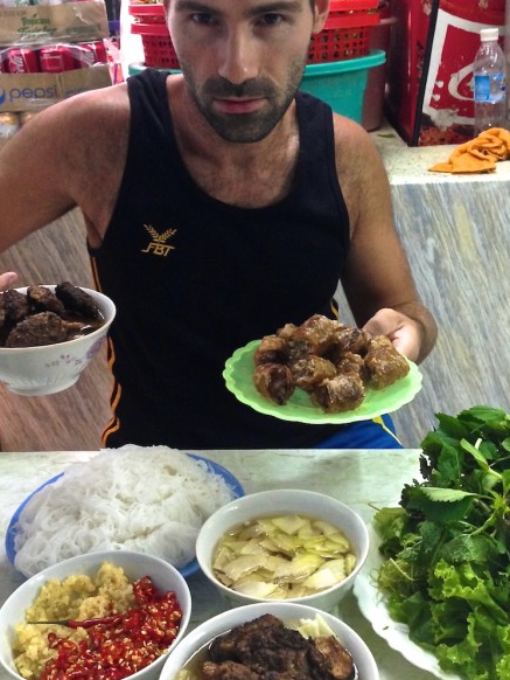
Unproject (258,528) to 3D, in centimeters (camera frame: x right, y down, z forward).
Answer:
(1, 30, 131)

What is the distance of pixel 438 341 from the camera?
9.37 ft

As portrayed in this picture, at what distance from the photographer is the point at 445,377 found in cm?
292

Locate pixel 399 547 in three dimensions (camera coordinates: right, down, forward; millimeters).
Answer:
(228, 325, 1277)

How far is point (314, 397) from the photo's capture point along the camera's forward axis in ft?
4.80

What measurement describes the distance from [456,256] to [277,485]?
1459 mm

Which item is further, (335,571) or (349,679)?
(335,571)

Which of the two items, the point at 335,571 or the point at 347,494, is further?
the point at 347,494

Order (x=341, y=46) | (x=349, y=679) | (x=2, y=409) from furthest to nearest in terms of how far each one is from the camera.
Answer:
1. (x=2, y=409)
2. (x=341, y=46)
3. (x=349, y=679)

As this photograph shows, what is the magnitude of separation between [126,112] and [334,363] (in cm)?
88

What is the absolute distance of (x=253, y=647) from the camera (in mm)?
1004

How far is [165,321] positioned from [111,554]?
0.89 m

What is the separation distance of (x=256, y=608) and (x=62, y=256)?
191 cm

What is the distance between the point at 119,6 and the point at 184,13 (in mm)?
2041

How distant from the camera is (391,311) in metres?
1.84

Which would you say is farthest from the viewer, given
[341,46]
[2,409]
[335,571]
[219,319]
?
[2,409]

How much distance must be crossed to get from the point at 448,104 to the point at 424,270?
27.6 inches

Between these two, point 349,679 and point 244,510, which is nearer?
point 349,679

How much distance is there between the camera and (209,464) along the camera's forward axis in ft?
5.01

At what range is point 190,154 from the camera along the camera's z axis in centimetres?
199

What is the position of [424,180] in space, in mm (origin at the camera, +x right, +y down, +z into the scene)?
(568, -534, 2655)

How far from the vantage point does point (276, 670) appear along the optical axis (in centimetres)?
97

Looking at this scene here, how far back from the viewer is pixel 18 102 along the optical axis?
279 centimetres
